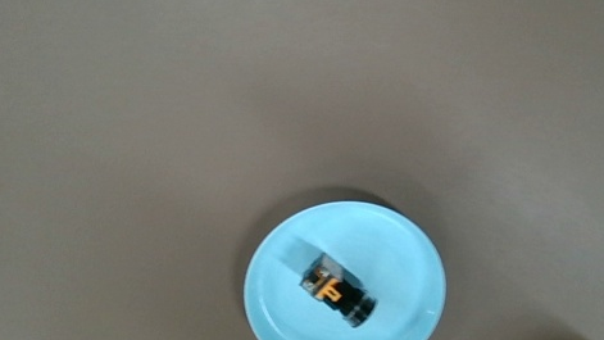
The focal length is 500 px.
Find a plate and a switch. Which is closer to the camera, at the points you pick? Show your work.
Plate: at (294, 339), depth ≈ 49.0 cm
Switch: at (340, 290), depth ≈ 43.9 cm
Depths: 43.9 < 49.0
Closer: switch
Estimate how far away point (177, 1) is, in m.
0.394
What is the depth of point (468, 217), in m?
0.471
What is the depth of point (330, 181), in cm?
45.0
